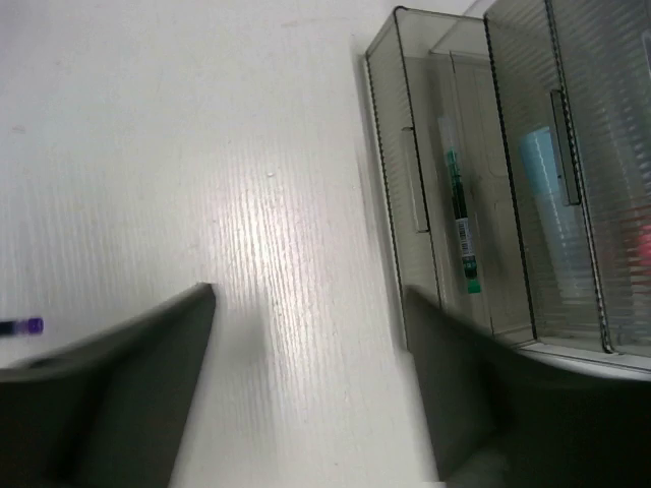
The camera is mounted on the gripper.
From the camera, how far is the spot at pixel <357, 89>? In centimeters, please. Answer in a sentence.
That's 31.2 cm.
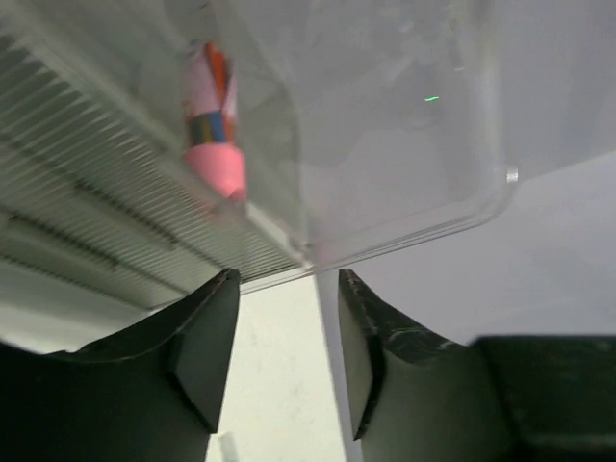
From the camera, how far is the spot at pixel <529, 330>? In centimeters, please. Answer in a sentence.
That's 63.8 cm.
